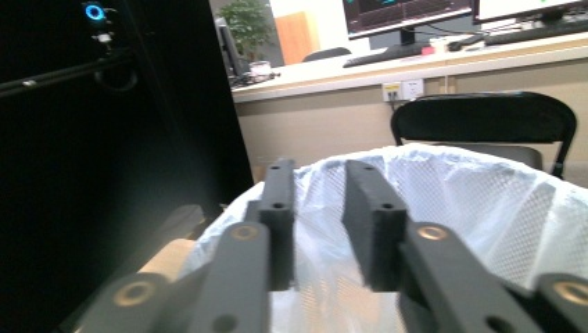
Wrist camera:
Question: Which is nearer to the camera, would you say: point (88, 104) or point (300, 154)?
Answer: Point (88, 104)

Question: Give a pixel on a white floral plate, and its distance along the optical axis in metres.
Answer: Not in the image

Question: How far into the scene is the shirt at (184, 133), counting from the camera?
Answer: Not in view

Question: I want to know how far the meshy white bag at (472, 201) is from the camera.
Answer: 0.23 m

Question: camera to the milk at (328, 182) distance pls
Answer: No milk in view

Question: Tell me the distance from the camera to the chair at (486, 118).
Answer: 0.80 m

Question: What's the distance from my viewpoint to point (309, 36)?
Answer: 4.28 m

